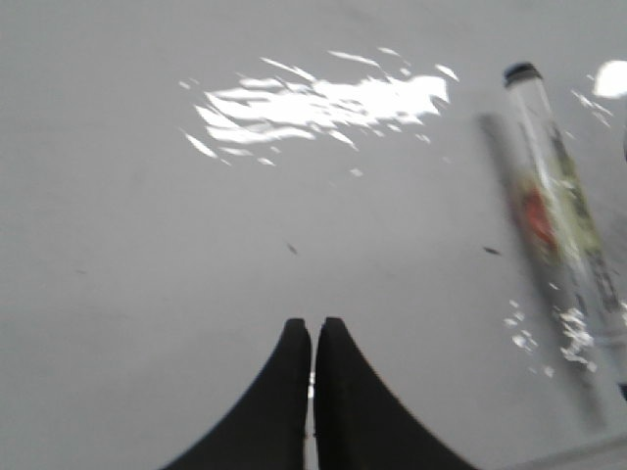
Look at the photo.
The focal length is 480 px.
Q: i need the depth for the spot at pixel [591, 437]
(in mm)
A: 202mm
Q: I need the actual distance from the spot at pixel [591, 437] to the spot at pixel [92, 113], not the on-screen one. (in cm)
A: 24.0cm
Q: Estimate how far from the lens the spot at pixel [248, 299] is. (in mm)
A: 184mm
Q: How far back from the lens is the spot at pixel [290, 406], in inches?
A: 3.0in
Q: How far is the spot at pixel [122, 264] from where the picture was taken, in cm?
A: 17.7cm
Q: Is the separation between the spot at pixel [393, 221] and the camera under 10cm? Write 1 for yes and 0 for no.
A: 0
